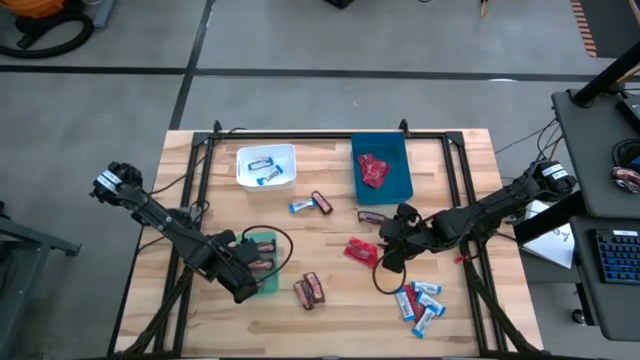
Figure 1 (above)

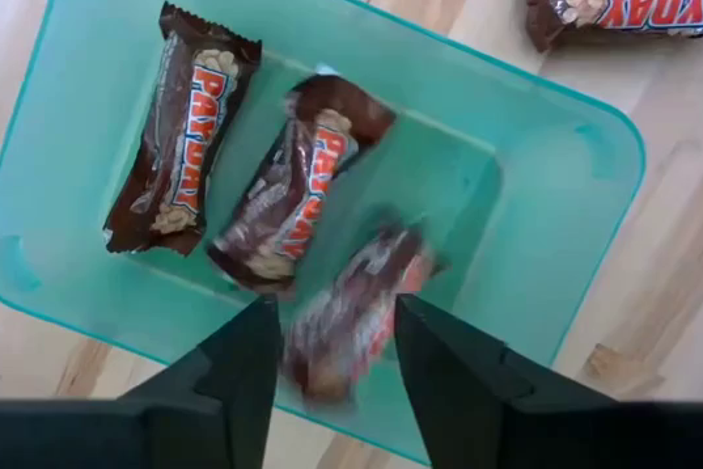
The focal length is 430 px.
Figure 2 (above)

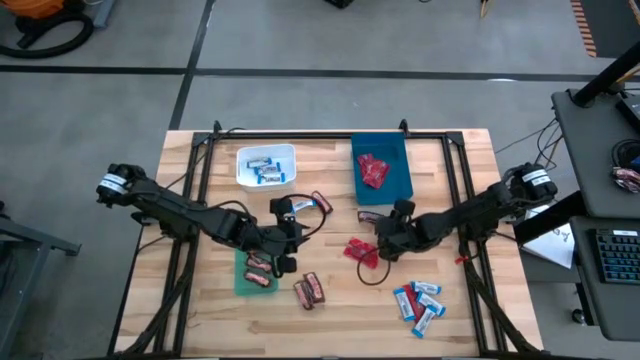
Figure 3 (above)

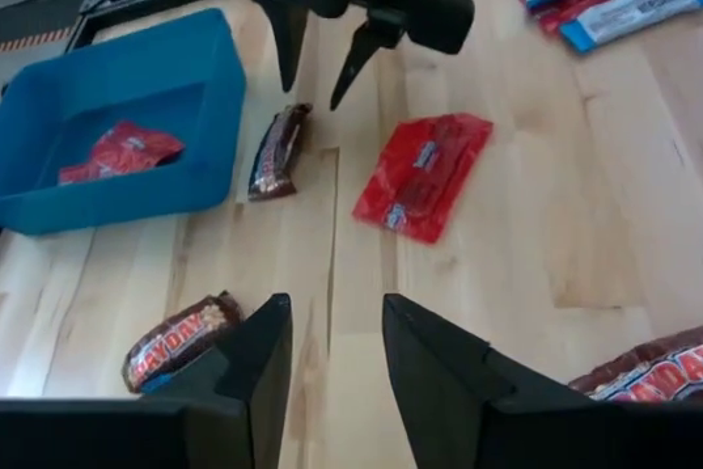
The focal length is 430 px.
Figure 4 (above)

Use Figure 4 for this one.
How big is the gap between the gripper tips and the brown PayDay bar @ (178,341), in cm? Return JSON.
{"value_cm": 20}

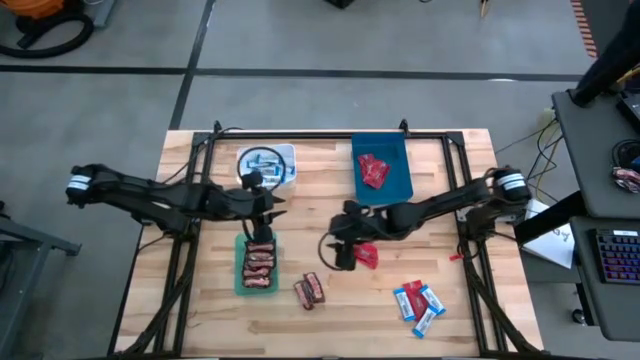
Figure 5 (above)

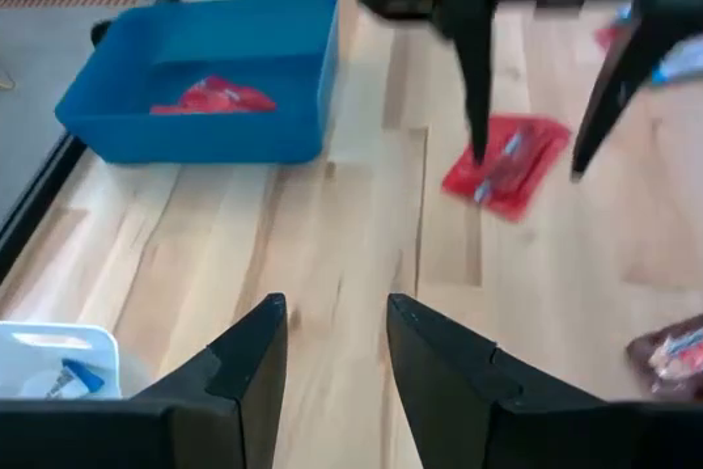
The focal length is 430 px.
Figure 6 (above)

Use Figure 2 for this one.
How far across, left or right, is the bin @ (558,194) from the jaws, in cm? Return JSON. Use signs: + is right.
{"right_cm": 11}

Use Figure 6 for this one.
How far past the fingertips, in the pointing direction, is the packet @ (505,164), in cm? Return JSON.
{"value_cm": 25}

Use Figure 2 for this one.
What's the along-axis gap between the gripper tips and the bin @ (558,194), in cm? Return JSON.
{"value_cm": 10}

